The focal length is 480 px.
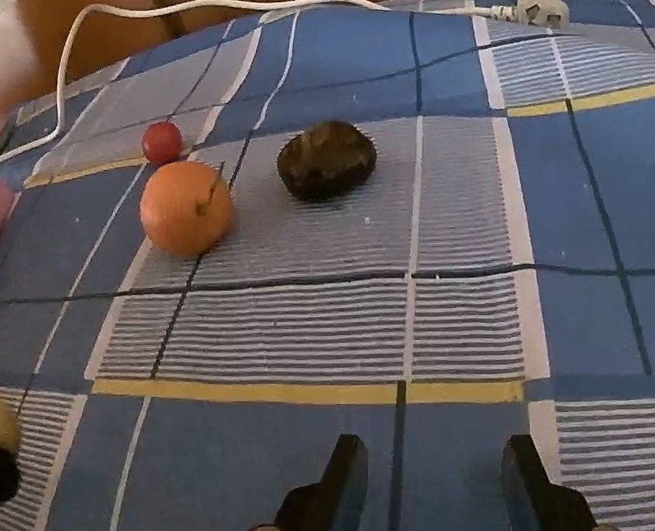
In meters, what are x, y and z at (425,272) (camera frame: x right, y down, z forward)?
(0.035, 0.003, 0.166)

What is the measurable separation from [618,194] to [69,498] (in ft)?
0.802

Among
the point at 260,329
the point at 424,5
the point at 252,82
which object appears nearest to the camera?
the point at 260,329

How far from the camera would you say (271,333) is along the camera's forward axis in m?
0.166

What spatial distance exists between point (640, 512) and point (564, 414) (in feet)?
0.119

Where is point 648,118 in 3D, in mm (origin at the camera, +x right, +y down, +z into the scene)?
(146, -76, 181)

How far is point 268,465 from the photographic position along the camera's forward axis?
0.132 metres

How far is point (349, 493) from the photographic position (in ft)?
0.299

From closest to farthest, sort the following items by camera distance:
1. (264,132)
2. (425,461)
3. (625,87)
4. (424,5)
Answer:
(425,461), (625,87), (264,132), (424,5)

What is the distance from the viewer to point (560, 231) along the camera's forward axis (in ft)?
0.532

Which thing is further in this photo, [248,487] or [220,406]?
[220,406]

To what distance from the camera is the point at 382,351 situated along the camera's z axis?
149mm

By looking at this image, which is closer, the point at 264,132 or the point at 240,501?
the point at 240,501

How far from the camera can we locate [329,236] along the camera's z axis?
0.628ft

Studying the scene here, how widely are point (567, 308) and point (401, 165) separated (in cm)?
10.2

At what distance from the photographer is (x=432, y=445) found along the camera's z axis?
0.123m

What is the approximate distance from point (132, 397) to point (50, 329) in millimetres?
78

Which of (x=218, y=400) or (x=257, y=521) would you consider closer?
(x=257, y=521)

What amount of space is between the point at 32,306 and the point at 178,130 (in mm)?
130

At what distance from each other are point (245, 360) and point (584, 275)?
0.121 m

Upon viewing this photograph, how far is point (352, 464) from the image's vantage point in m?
0.097

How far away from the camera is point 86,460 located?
0.150m

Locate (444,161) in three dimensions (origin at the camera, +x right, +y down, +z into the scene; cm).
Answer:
(5.1, -4.7, 20.6)
